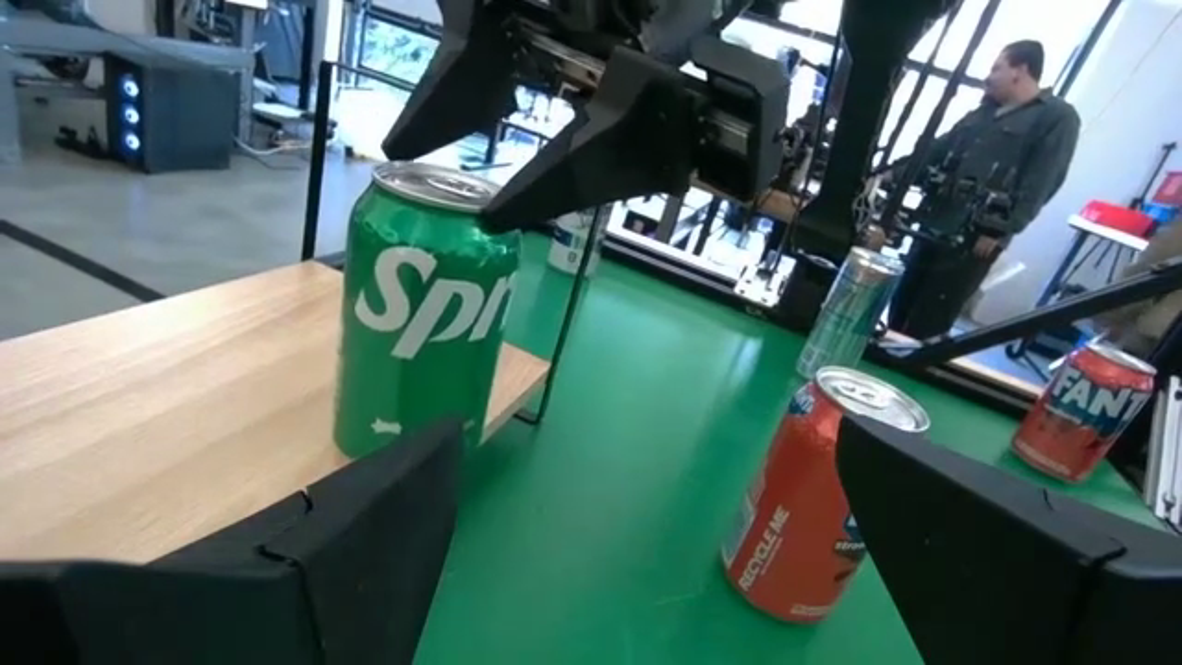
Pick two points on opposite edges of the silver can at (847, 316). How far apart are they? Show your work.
Physical size: about 5.1 cm
Edges: (824, 305), (872, 329)
Size in the image = sqrt((872 - 824)^2 + (329 - 305)^2) = 54 px
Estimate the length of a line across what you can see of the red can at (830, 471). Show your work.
Physical size: about 13.4 cm
Edges: (762, 610), (876, 379)
Size in the image = sqrt((876 - 762)^2 + (610 - 379)^2) = 258 px
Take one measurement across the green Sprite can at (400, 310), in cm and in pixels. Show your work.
Physical size: about 6.2 cm
Edges: (344, 307), (503, 318)
Size in the image = sqrt((503 - 344)^2 + (318 - 307)^2) = 159 px
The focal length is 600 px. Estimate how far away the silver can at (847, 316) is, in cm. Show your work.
Depth = focal length * physical size / size in the image = 600 * 5.1 / 54 = 56.7 cm
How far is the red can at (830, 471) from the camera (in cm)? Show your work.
Depth = focal length * physical size / size in the image = 600 * 13.4 / 258 = 31.2 cm
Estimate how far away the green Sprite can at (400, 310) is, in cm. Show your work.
Depth = focal length * physical size / size in the image = 600 * 6.2 / 159 = 23.4 cm
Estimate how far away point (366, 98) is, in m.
4.091
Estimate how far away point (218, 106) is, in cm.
300.5
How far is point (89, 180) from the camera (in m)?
2.559
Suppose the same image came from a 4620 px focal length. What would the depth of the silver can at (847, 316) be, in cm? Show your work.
Depth = focal length * physical size / size in the image = 4620 * 5.1 / 54 = 436.3 cm
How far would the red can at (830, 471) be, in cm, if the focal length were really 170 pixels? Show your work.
Depth = focal length * physical size / size in the image = 170 * 13.4 / 258 = 8.8 cm
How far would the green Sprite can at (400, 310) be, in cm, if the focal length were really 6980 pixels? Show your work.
Depth = focal length * physical size / size in the image = 6980 * 6.2 / 159 = 272.2 cm
